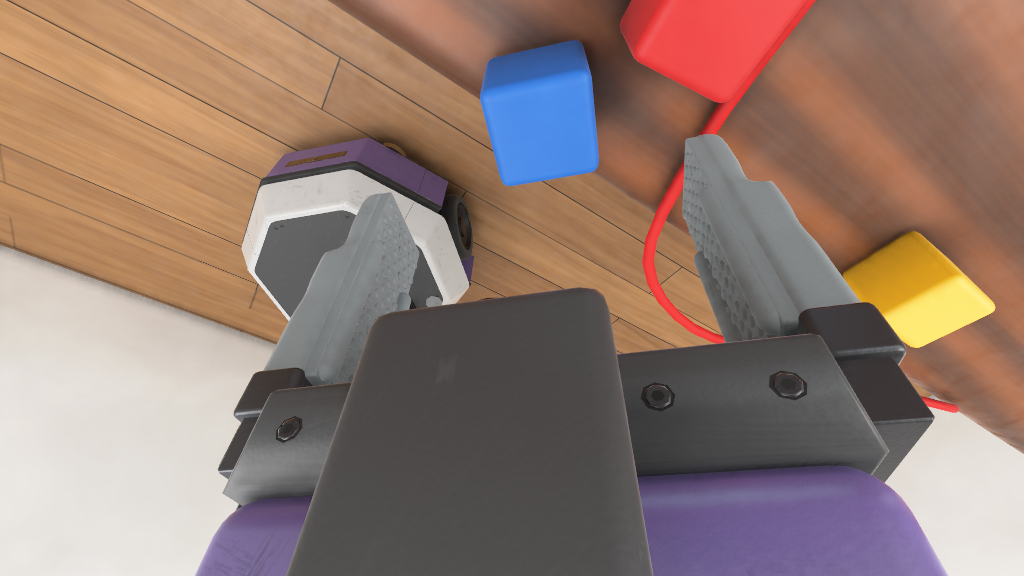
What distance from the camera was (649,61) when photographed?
7.40 inches

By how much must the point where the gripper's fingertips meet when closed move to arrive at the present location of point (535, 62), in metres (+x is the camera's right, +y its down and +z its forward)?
(0.002, -0.075, 0.056)

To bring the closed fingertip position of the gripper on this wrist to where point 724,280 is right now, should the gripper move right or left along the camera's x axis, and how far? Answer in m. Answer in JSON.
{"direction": "right", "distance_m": 0.045}

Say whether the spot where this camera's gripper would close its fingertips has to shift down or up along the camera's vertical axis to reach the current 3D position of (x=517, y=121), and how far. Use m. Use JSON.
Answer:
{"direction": "up", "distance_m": 0.046}

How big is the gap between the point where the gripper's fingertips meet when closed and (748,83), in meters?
0.155

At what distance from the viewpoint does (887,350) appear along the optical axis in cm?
7.4

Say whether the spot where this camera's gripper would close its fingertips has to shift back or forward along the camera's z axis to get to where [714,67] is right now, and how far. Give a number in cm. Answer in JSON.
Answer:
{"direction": "forward", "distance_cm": 3.3}

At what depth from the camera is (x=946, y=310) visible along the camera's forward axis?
280 millimetres

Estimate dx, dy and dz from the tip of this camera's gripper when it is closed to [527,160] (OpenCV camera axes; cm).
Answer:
(-0.1, -3.2, 6.4)

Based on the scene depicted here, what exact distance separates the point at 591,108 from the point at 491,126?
46 millimetres

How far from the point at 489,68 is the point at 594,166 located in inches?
2.74

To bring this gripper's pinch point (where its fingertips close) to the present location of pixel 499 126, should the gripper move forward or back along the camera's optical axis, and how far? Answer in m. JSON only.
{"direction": "forward", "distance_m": 0.053}

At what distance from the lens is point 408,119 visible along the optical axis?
102.1cm

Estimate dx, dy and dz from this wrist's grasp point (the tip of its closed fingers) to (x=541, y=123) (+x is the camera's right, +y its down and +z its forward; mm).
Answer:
(5, -45, 52)

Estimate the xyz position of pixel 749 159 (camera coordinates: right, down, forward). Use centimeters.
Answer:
(14.0, -7.6, 26.9)

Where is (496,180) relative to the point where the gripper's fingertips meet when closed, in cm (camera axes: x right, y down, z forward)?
(-4.7, -23.5, 96.5)

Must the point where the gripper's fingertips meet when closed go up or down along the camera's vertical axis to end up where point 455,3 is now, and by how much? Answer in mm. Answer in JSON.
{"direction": "up", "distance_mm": 107}

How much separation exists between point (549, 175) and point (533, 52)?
0.060 metres

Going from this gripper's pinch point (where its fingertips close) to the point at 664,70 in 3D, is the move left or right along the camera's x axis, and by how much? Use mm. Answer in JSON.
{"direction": "right", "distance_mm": 55}

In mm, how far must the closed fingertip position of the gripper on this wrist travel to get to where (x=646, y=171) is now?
148
